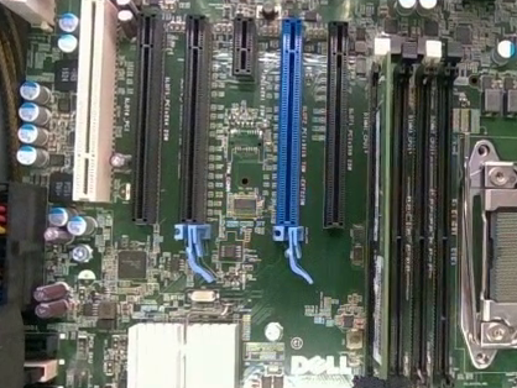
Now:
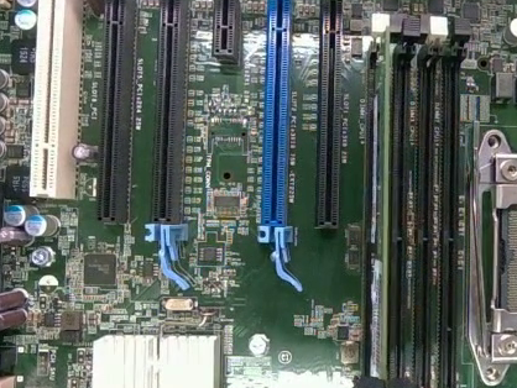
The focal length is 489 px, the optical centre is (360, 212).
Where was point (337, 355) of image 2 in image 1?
[343, 341]
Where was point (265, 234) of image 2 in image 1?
[280, 233]
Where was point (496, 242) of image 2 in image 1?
[485, 241]
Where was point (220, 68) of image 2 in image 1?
[239, 85]
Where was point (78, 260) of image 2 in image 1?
[113, 256]
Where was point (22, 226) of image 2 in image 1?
[65, 226]
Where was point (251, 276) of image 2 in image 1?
[267, 270]
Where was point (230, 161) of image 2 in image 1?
[248, 168]
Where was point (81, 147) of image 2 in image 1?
[116, 156]
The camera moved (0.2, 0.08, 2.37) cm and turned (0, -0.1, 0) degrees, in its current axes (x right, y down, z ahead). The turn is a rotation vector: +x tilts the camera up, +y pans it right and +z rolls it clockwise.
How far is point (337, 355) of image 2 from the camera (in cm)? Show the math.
In image 1: (343, 341)
Lens distortion: small
With the camera's turn undone = (343, 341) rotated by (0, 0.1, 0) degrees = (344, 341)
Shift in y = 341 − 355 = -14 px
Pixels from centre = 341 − 212 = 129 px
Depth = (focal length × move down − pixels from centre × move ahead) ÷ shift = (489 × 0.08 − 129 × 2.37) ÷ (-14) = (39.12 − 305.73) ÷ (-14) = -266.61 ÷ (-14) = 19.0 cm
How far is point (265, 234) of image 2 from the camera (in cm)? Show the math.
In image 1: (280, 233)
Lens distortion: small
With the camera's turn undone = (280, 233) rotated by (0, 0.1, 0) degrees = (281, 233)
Shift in x = 281 − 265 = 16 px
Pixels from centre = 281 − 360 = -79 px
Depth = (focal length × move right − pixels from centre × move ahead) ÷ shift = (489 × 0.2 − (-79) × 2.37) ÷ 16 = (97.8 − (-187.23)) ÷ 16 = 285.03 ÷ 16 = 17.8 cm
